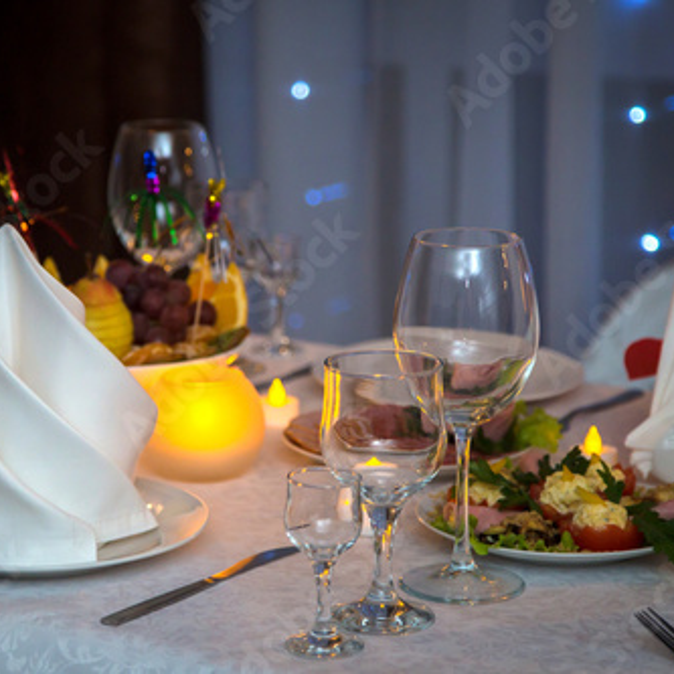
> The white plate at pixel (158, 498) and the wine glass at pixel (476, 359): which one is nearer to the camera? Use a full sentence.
Looking at the white plate at pixel (158, 498) and the wine glass at pixel (476, 359), what sits nearer the lens is the wine glass.
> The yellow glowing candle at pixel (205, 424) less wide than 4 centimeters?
No
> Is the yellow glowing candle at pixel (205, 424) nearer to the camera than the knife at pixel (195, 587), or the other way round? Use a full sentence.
Of the two, the knife at pixel (195, 587) and the yellow glowing candle at pixel (205, 424), the one nearest the camera is the knife.
